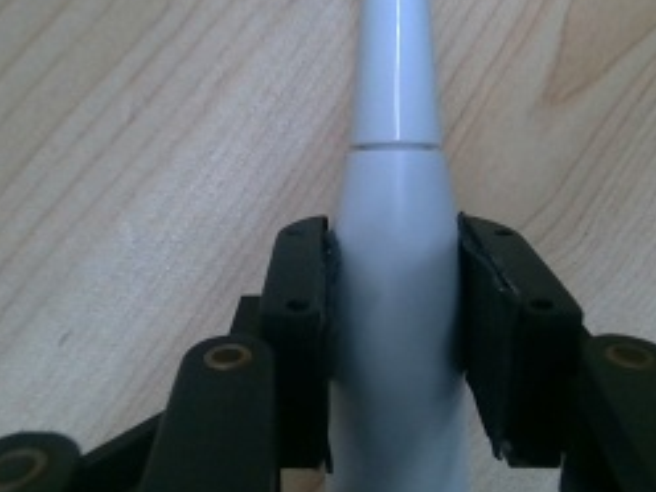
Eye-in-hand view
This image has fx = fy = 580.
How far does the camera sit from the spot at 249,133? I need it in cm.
12.0 cm
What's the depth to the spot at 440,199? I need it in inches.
3.6 in
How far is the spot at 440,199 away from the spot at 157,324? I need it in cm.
6.5 cm
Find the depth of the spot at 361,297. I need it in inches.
3.5 in
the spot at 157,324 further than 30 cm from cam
nope
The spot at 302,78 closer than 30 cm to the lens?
yep
